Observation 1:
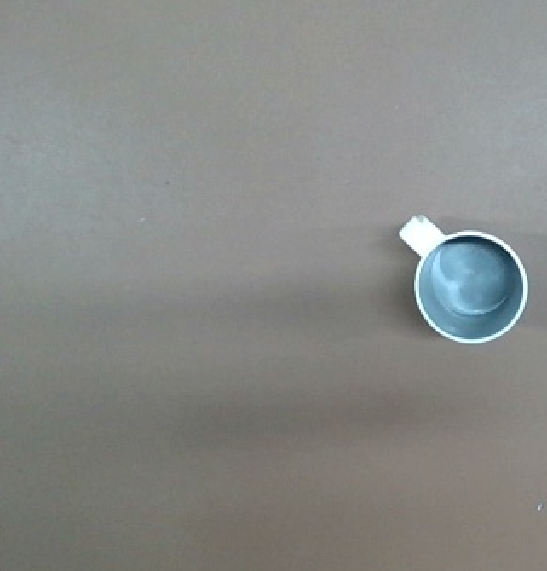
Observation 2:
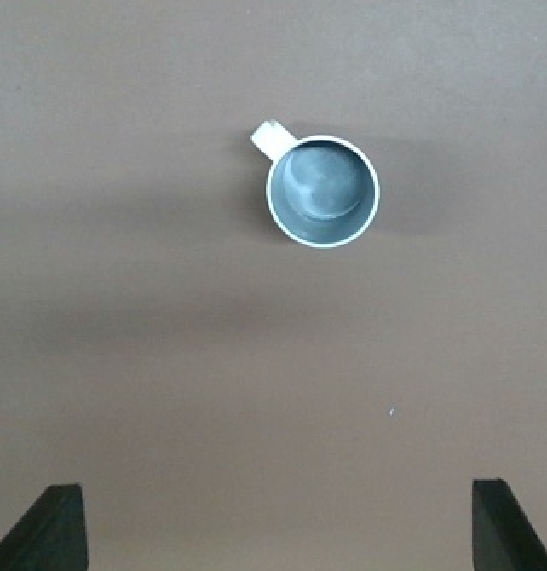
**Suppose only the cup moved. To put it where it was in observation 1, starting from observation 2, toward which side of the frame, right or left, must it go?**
Right

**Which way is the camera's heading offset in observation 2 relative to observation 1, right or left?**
Right

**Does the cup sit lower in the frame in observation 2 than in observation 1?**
No

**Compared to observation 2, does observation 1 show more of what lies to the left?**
Yes

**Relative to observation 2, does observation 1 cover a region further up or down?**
Up

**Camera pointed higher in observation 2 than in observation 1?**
No

